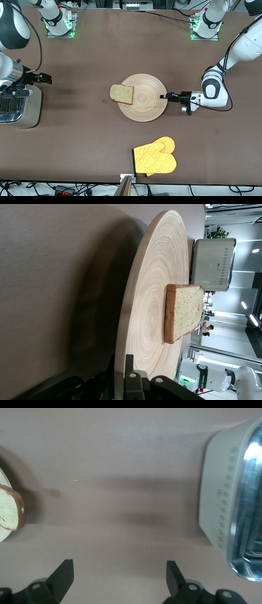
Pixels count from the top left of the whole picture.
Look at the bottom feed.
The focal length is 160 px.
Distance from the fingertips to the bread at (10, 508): 38 cm.
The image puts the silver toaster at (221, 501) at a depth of 27 cm.
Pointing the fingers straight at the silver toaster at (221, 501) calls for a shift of 16 cm right and 5 cm up.
